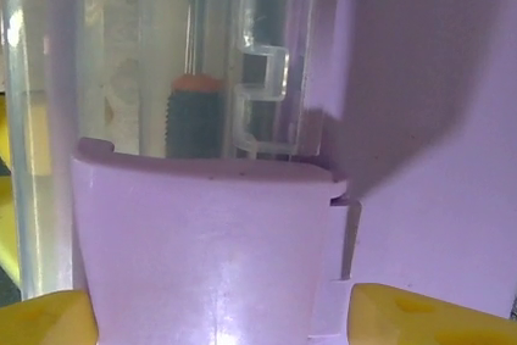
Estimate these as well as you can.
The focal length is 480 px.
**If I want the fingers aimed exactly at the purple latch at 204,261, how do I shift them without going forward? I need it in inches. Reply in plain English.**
You point straight at the purple latch at 204,261 after moving 0.1 inches to the left and 0.6 inches up.

